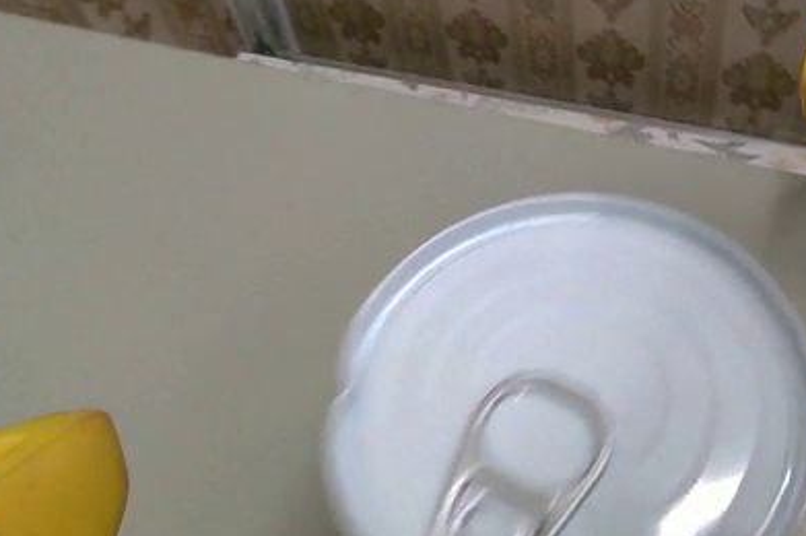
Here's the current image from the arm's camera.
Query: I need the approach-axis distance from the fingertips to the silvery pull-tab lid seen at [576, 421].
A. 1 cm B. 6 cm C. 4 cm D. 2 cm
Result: D. 2 cm
